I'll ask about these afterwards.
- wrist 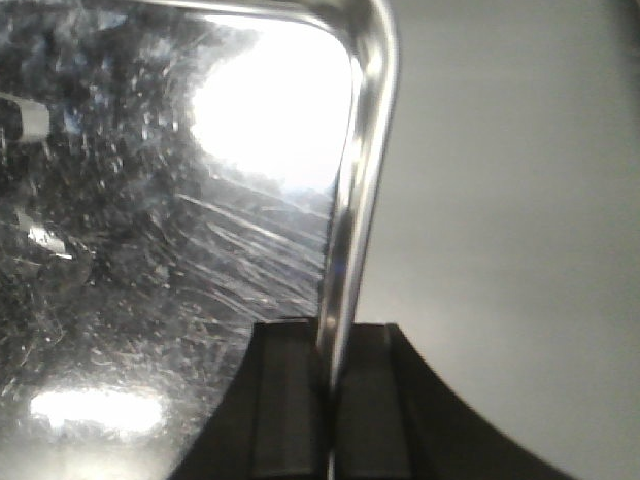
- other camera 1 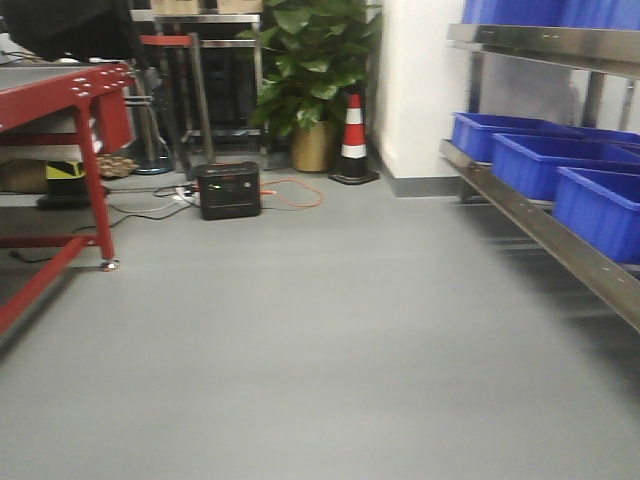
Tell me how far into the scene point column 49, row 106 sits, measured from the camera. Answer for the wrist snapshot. Around 16.9 centimetres.
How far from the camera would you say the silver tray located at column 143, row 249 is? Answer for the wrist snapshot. About 17.0 centimetres.
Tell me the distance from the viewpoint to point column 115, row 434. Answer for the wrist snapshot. Close to 16.5 centimetres.
